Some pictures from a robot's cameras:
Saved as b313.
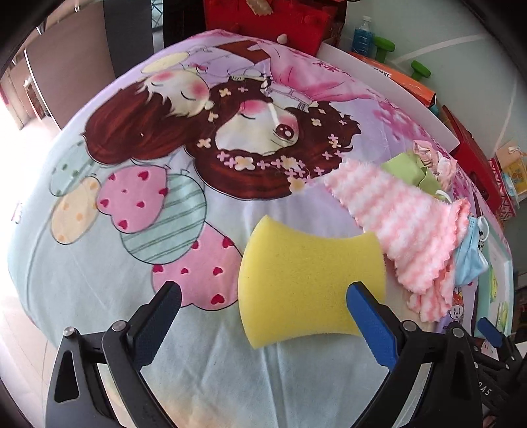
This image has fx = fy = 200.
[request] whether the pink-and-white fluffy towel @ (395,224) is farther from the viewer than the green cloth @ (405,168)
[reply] no
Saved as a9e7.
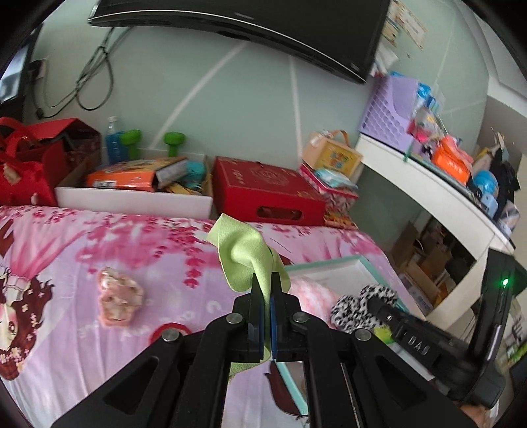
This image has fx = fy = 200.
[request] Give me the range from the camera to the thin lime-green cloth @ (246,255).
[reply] 116 mm
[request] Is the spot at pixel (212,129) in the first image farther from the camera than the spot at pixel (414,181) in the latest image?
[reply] no
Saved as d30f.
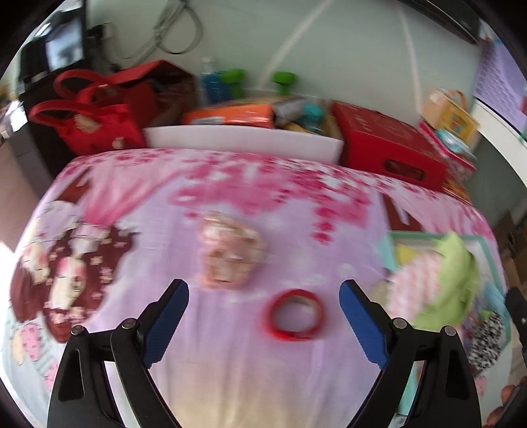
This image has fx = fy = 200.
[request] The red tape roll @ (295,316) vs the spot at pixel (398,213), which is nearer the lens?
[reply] the red tape roll @ (295,316)
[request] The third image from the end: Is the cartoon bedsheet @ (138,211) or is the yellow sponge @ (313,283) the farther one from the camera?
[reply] the cartoon bedsheet
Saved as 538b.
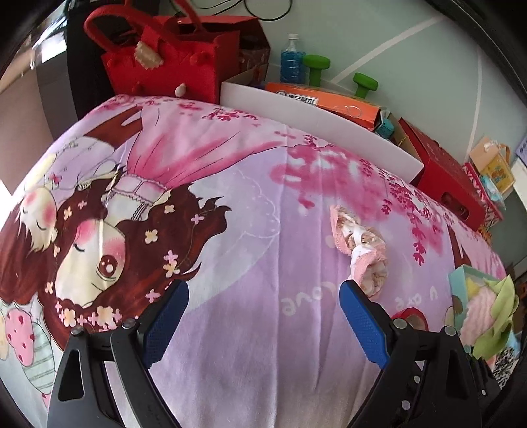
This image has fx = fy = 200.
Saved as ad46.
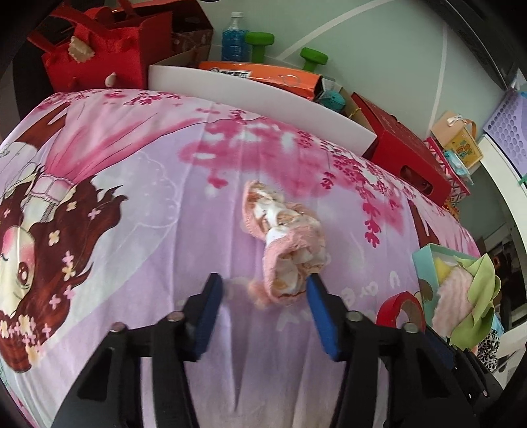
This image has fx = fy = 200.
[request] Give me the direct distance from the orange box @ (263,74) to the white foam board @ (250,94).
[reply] 48 mm
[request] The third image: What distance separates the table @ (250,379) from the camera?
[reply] 145 mm
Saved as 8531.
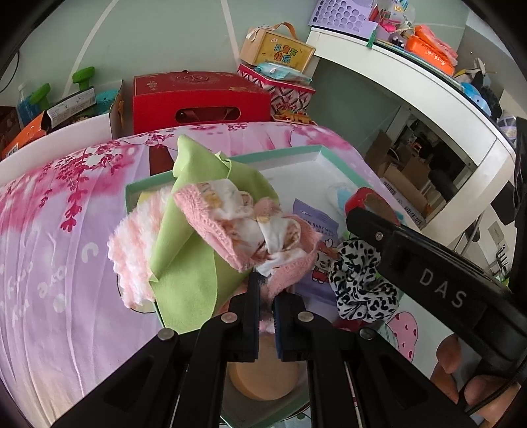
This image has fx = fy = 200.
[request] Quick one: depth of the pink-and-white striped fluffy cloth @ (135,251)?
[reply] 119 mm
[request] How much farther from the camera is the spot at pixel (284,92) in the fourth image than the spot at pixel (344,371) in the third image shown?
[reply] 189 mm
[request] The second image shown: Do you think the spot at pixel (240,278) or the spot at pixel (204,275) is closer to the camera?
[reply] the spot at pixel (240,278)
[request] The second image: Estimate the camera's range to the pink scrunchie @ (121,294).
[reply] 191 mm
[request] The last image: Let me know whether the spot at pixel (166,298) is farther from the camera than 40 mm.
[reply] yes
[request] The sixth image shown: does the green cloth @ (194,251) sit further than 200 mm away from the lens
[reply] no
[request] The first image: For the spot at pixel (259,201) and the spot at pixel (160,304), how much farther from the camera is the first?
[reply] 69 mm
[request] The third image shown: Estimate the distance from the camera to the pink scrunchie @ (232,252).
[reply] 190 mm
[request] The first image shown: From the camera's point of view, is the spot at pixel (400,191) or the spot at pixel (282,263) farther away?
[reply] the spot at pixel (400,191)
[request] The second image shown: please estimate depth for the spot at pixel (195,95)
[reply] 537 mm
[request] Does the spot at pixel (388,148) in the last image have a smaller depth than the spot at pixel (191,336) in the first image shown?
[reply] no
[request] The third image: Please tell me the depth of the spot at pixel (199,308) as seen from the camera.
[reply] 185 mm
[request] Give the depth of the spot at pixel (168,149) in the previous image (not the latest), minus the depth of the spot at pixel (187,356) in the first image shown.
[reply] 64 mm
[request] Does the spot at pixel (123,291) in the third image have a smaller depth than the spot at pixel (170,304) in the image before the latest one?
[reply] no
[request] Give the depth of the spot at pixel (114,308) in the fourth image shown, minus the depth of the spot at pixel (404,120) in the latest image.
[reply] -1086 mm
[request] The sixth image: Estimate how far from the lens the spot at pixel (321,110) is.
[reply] 896 mm
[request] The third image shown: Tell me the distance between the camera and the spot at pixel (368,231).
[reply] 259 mm
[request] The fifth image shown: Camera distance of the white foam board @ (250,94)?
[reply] 260 mm
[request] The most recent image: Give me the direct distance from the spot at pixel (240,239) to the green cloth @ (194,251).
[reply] 37 mm
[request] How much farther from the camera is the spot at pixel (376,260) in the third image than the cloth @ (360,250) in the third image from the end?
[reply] 86 mm
